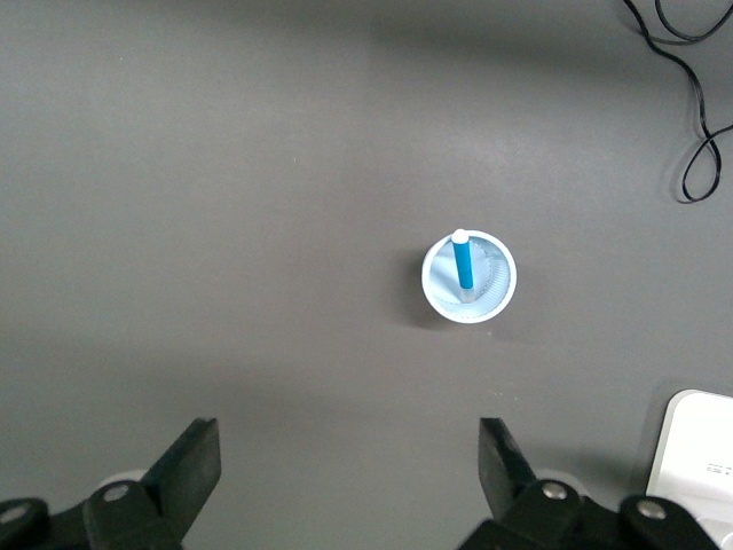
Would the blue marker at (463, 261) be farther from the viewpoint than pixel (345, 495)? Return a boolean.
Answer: False
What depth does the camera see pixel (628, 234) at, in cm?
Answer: 50.7cm or so.
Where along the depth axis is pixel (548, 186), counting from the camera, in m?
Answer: Estimated at 0.508m.
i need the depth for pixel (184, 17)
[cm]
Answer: Maybe 51.5cm.
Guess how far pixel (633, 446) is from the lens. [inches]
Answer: About 20.7in from the camera.
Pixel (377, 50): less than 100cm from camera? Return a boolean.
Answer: True
